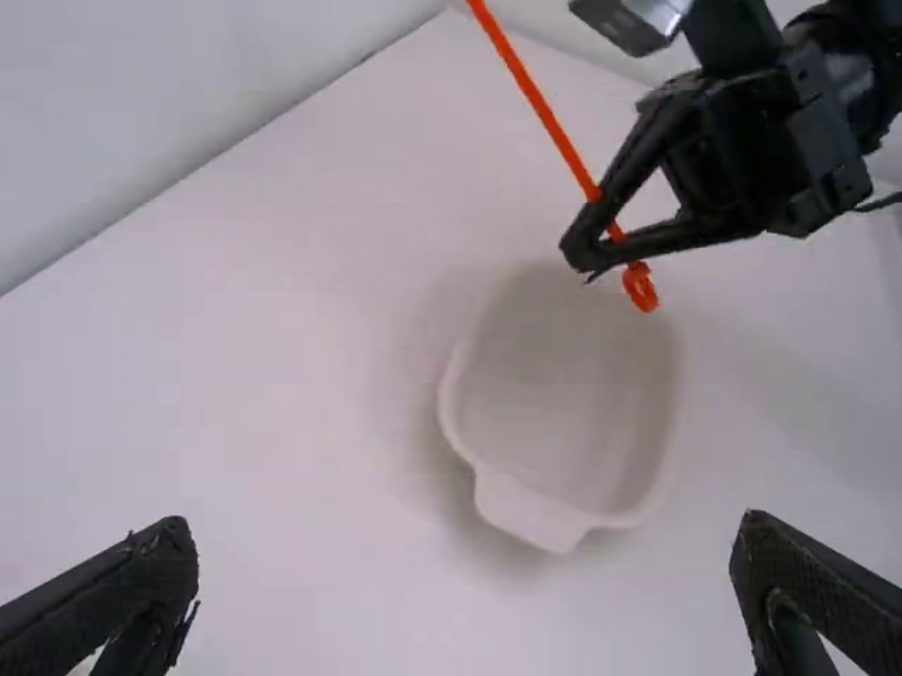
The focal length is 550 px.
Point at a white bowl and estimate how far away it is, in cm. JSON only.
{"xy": [558, 393], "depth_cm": 38.2}
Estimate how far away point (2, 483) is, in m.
0.273
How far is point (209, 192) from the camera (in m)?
0.444
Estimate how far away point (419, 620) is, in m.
0.273
